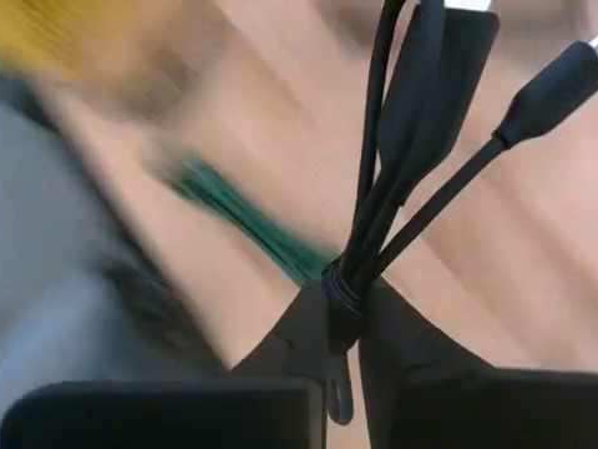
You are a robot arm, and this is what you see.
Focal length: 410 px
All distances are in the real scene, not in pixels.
the spot at pixel (577,195) to the spot at pixel (446,165) dist = 6.2 cm
more distant of the spot at pixel (358,109) / the spot at pixel (209,288) = the spot at pixel (209,288)
the spot at pixel (150,35)-the spot at pixel (577,195) closer to camera = the spot at pixel (577,195)
the spot at pixel (188,195) depth estimate = 26.2 cm
real distance the spot at pixel (209,288) to the spot at pixel (188,195) = 6.2 cm
